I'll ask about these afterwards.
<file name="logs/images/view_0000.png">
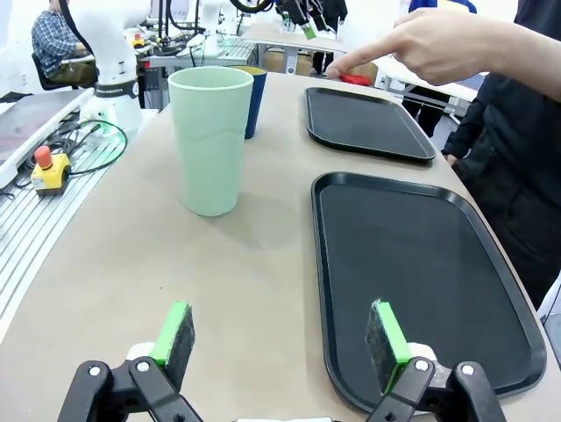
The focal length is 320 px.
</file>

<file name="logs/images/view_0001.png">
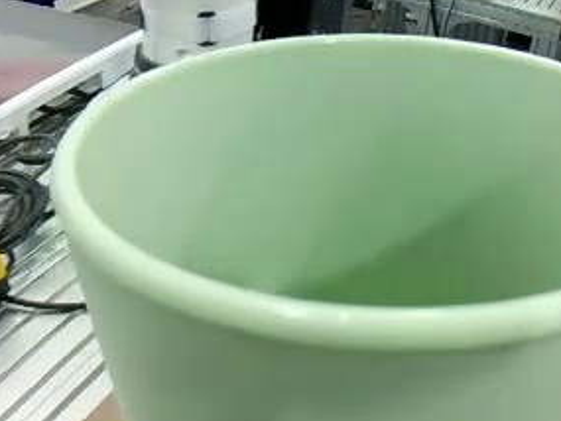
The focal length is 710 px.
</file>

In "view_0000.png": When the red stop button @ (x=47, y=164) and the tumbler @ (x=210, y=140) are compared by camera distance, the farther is the red stop button.
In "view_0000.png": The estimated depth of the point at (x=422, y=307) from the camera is 11.8 inches.
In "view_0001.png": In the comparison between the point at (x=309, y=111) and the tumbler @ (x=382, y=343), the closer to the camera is the tumbler @ (x=382, y=343).
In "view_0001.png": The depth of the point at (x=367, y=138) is 5.0 inches.
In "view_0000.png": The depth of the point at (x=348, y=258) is 13.5 inches.
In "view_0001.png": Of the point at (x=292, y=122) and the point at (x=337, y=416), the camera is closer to the point at (x=337, y=416).
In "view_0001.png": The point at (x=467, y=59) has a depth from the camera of 4.6 inches.
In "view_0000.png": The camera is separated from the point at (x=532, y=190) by 15.8 inches.
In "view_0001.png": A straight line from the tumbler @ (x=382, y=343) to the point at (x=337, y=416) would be 0.4 inches long.
